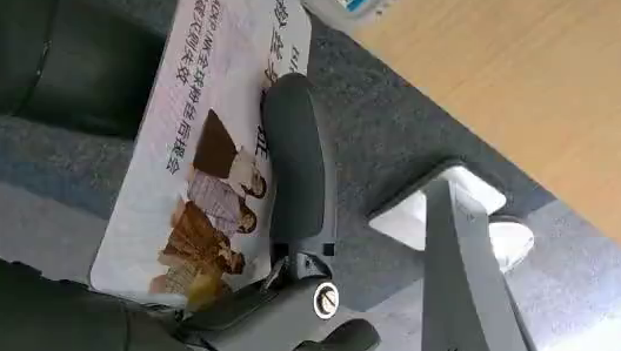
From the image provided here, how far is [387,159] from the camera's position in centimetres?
146.5

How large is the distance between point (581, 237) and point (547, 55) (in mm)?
1923

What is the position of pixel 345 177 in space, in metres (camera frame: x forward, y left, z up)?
(1.494, -0.099, -0.009)

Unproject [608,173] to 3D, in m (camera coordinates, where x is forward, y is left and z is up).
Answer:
(0.324, -0.186, 0.001)

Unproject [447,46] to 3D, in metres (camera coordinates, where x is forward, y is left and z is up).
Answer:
(0.236, -0.062, 0.058)

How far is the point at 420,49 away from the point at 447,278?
119.4 centimetres

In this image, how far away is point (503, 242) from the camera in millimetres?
1837

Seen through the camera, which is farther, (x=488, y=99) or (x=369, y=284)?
(x=369, y=284)

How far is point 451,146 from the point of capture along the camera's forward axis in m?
1.470

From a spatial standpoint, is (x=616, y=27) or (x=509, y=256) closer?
(x=616, y=27)

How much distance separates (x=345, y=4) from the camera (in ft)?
0.581

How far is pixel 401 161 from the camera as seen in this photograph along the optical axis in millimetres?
1479

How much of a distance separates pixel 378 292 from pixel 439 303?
722mm

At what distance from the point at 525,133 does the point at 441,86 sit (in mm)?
67

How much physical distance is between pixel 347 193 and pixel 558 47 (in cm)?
130.5

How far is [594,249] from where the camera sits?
79.17 inches

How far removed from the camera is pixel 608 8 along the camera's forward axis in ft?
0.773

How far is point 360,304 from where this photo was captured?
207.9 cm

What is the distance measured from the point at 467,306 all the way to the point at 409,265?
2.112 feet

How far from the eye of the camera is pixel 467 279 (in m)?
1.295
